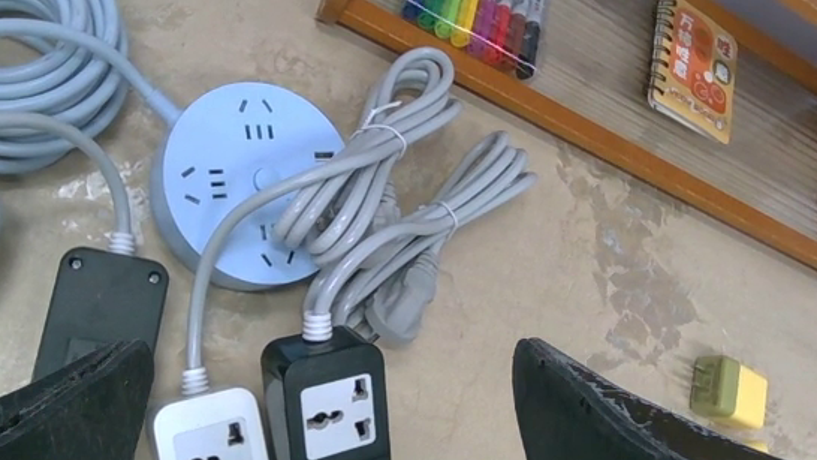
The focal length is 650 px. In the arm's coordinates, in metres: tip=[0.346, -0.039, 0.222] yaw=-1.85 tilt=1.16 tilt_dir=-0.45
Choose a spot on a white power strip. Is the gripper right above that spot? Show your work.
White power strip: at (205, 427)
Spot straight below the gripper: (208, 396)
Error right in the picture ≈ 0.001 m
Error up in the picture ≈ -0.014 m
Picture right, in the arm's axes = (cos(yaw), sin(yaw)) = (cos(-1.85), sin(-1.85)) = (-0.276, -0.961)
Picture up, in the arm's axes = (-sin(yaw), cos(yaw)) = (0.961, -0.276)
Move = error right * picture right + error up * picture up = 0.001 * (-0.276, -0.961) + (-0.014) * (0.961, -0.276) = (-0.014, 0.003) m
New position = tip + move = (0.346, -0.039) + (-0.014, 0.003) = (0.332, -0.036) m
Distance to move = sqrt((-0.014)^2 + 0.003^2) = 0.014 m
Lined up (within 0.02 m)? 0.014 < 0.02, so yes
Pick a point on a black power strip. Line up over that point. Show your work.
Black power strip: at (323, 375)
Spot straight below the gripper: (208, 396)
Error right in the picture ≈ 0.043 m
Error up in the picture ≈ 0.008 m
Picture right, in the arm's axes = (cos(yaw), sin(yaw)) = (cos(-1.85), sin(-1.85)) = (-0.276, -0.961)
Picture up, in the arm's axes = (-sin(yaw), cos(yaw)) = (0.961, -0.276)
Move = error right * picture right + error up * picture up = 0.043 * (-0.276, -0.961) + 0.008 * (0.961, -0.276) = (-0.004, -0.044) m
New position = tip + move = (0.346, -0.039) + (-0.004, -0.044) = (0.342, -0.083) m
Distance to move = sqrt((-0.004)^2 + (-0.044)^2) = 0.044 m
Lined up before moving (within 0.02 m)? 0.044 >= 0.02, so no
